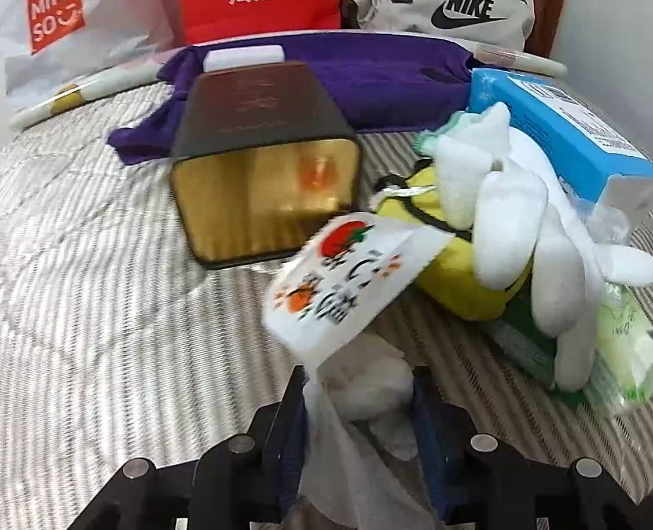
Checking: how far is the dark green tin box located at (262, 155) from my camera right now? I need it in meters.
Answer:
The camera is 0.132 m from the dark green tin box located at (262, 155).
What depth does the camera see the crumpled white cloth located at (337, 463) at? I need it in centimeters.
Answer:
10.4 cm.
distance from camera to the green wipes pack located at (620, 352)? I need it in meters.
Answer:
It's about 0.108 m away.
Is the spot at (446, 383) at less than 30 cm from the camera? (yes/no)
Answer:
yes
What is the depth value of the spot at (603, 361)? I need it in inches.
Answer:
4.3 in.
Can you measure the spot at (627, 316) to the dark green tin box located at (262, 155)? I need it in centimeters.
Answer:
17.7 cm
